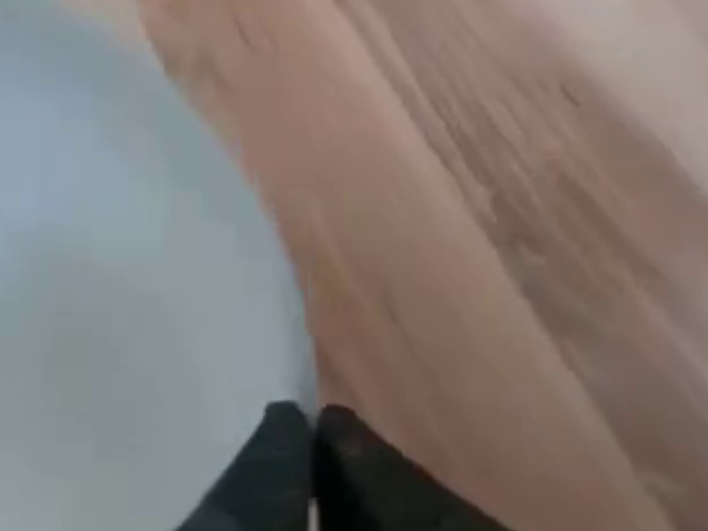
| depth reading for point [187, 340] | 12.8 centimetres. |
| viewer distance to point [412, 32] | 16.5 centimetres. |
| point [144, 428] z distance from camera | 12.9 centimetres. |
